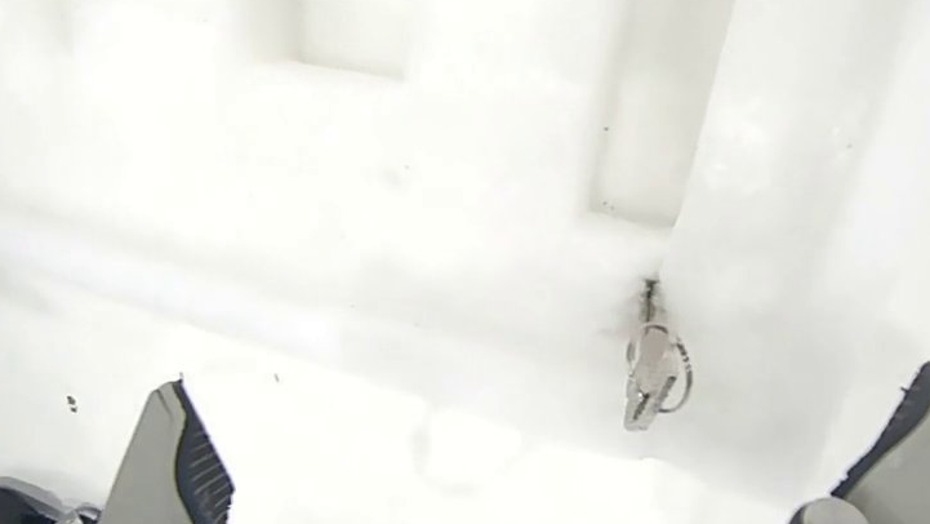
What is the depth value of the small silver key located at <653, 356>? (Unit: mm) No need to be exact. 146 mm
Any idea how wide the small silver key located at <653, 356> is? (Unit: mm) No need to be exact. 15 mm
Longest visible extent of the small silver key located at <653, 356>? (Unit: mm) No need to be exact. 32 mm
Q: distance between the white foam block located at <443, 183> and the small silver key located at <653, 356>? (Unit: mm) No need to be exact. 69 mm
